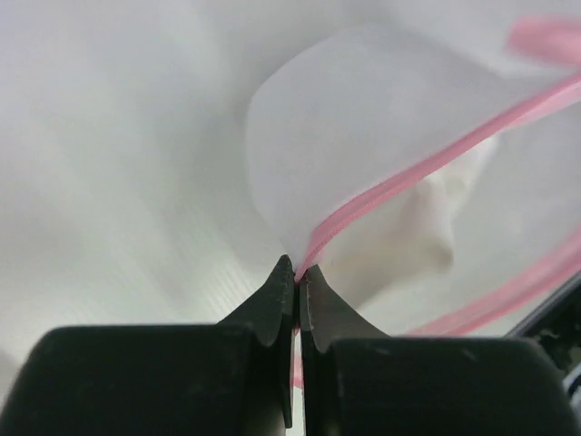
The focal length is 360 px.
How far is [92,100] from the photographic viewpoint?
0.259m

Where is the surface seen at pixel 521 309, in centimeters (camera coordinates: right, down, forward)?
(25.6, 10.3, 39.7)

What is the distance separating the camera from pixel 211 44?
28.1 centimetres

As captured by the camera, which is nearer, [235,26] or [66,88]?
[66,88]

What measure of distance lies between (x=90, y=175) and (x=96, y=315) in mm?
106

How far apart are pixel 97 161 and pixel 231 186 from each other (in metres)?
0.100

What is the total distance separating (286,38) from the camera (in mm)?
297

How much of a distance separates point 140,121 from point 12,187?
0.326 feet

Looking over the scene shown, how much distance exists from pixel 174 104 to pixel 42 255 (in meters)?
0.149

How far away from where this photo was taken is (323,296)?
97 millimetres

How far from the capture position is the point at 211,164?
285 mm

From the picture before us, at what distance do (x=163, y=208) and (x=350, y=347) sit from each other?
26.7 centimetres

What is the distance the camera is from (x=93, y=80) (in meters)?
0.259

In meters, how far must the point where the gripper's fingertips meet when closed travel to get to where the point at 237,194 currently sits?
0.156

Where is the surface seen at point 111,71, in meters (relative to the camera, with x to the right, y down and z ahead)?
(-0.137, -0.110, 0.262)

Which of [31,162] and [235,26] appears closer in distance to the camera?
[31,162]

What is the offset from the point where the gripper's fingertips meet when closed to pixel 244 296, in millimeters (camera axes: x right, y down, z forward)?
(-43, 47, 150)

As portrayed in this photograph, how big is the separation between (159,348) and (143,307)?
0.272m

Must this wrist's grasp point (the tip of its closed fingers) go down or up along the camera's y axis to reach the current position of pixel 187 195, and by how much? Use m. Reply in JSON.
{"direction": "up", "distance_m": 0.037}

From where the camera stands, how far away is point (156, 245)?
0.277 meters

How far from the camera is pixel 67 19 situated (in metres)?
0.252

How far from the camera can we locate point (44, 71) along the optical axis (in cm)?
25.0

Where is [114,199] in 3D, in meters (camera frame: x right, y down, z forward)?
(-0.136, -0.015, 0.267)

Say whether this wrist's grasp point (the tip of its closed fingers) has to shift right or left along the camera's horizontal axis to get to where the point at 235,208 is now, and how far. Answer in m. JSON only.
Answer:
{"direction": "left", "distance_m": 0.050}
